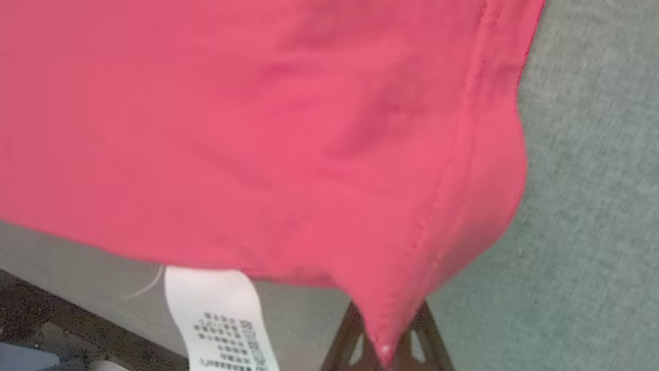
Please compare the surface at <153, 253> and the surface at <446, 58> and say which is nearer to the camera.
the surface at <446, 58>
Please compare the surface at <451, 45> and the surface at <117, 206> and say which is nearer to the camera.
the surface at <451, 45>
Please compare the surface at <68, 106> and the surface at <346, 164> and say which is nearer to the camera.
the surface at <346, 164>
